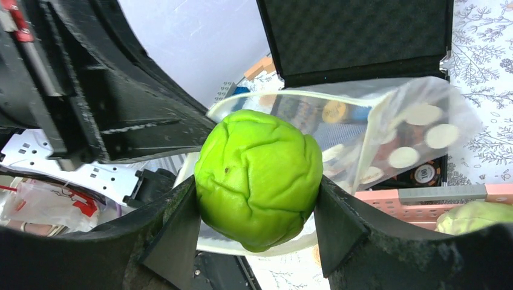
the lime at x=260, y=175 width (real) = 6 centimeters
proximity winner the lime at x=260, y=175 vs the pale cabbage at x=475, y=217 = the lime
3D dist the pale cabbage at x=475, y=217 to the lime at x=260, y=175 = 25 centimeters
